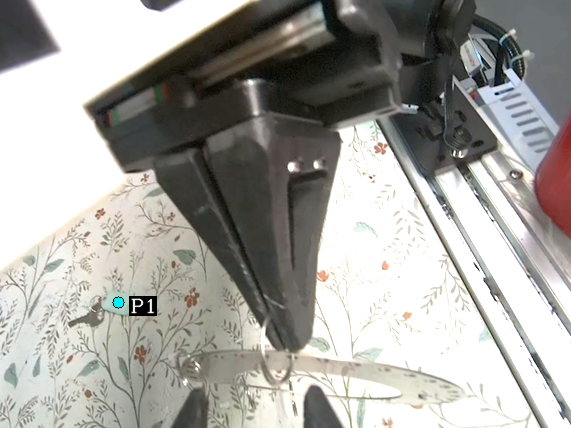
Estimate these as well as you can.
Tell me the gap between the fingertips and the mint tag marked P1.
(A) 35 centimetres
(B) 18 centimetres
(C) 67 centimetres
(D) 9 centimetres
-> (A)
